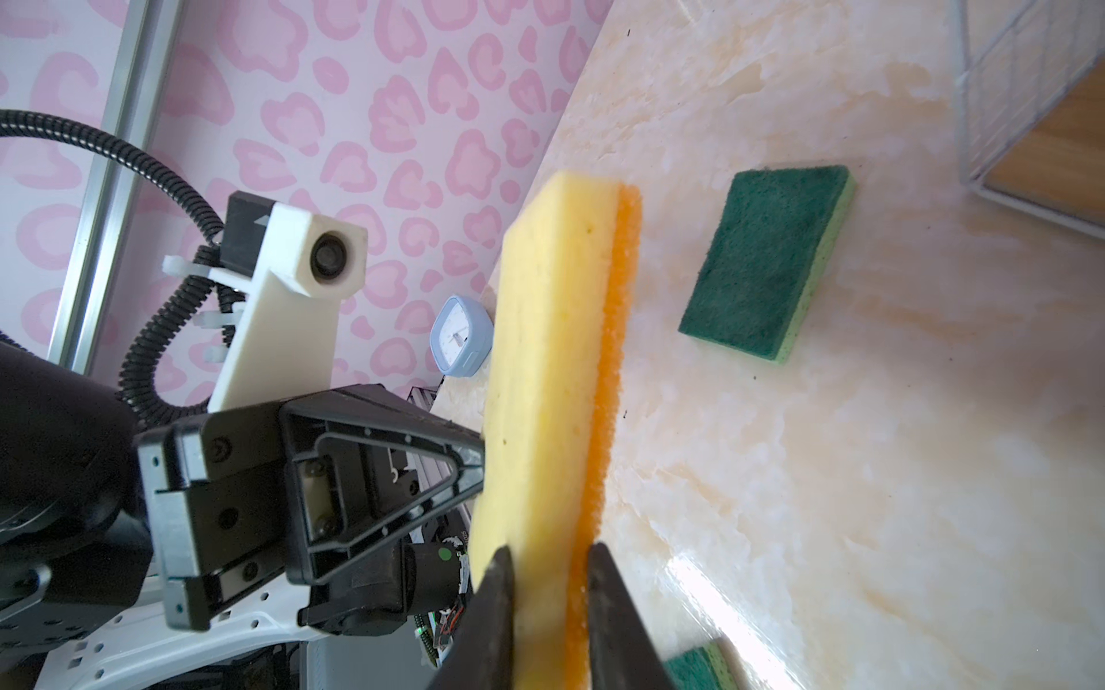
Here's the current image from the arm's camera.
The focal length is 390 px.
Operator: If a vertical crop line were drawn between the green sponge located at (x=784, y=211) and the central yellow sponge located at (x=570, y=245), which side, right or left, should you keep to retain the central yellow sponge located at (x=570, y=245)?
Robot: left
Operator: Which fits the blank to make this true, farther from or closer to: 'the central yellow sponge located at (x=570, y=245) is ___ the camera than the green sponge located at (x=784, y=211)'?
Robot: closer to
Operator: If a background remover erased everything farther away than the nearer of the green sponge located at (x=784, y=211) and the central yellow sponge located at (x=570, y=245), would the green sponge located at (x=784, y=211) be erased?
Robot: yes
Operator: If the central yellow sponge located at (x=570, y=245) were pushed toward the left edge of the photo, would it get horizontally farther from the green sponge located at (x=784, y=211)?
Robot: yes
